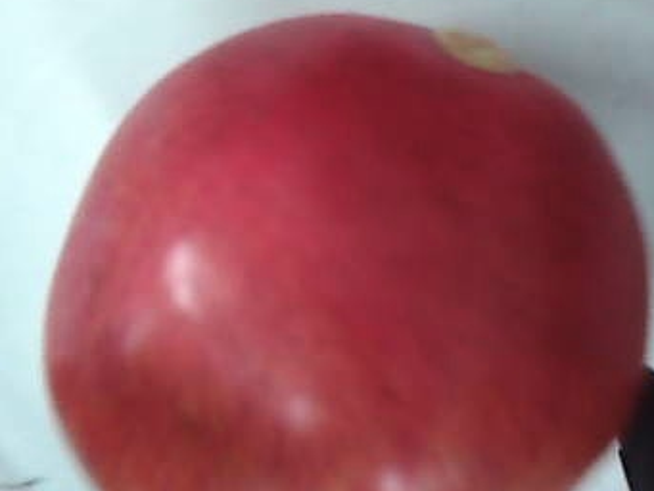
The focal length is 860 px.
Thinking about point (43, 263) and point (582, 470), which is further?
point (43, 263)

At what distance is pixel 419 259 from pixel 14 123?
106 mm

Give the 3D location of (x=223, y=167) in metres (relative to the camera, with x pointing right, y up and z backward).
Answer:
(-0.011, 0.008, -0.094)

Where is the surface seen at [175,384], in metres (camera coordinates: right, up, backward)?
(-0.017, -0.015, -0.096)

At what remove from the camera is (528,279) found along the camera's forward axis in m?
0.095

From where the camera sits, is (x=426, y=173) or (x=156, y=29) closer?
(x=426, y=173)

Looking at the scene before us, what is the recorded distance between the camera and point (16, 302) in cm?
17.9

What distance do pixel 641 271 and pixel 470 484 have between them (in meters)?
0.035

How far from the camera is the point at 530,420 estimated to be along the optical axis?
0.095 meters

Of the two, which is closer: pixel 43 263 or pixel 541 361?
pixel 541 361

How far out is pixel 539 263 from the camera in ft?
0.313

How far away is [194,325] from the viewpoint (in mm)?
94

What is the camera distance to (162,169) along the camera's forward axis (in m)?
0.097

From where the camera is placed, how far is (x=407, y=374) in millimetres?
92

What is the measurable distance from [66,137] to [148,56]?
0.024 m

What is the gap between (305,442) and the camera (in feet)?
0.308

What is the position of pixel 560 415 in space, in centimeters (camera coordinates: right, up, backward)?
(2.5, -1.8, -9.7)

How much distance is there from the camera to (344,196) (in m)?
0.092

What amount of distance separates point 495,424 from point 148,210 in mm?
44

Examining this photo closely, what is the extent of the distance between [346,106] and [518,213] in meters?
0.022
